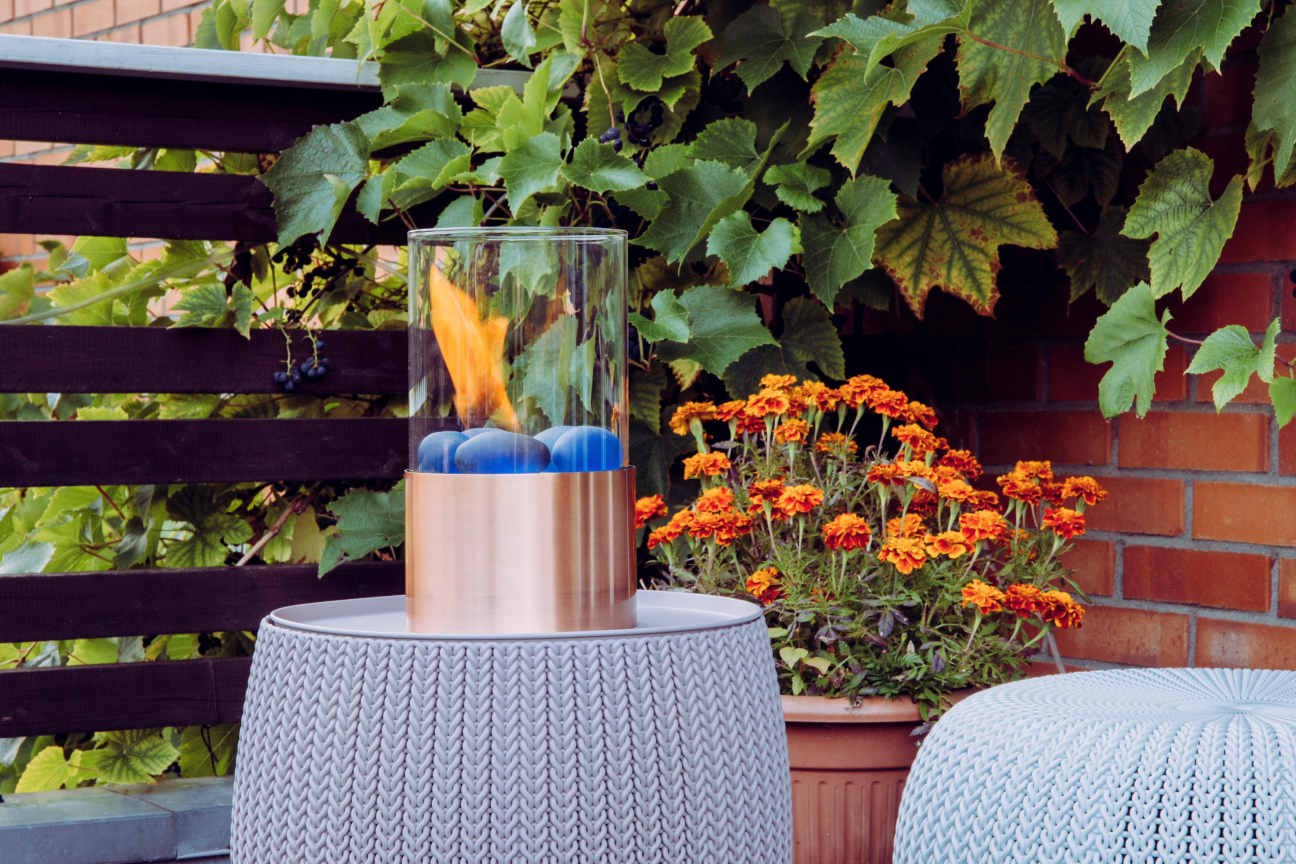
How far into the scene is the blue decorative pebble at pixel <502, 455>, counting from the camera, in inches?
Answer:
The camera is 60.0in from the blue decorative pebble at pixel <502, 455>.
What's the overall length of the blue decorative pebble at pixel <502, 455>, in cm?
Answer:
7.1cm end to end.
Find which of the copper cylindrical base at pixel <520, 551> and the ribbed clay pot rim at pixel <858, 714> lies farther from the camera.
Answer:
I think the ribbed clay pot rim.
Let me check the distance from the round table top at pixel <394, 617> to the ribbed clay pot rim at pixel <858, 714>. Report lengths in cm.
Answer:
I'd say 48.5cm.
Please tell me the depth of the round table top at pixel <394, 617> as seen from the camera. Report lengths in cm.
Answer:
161.9cm from the camera.
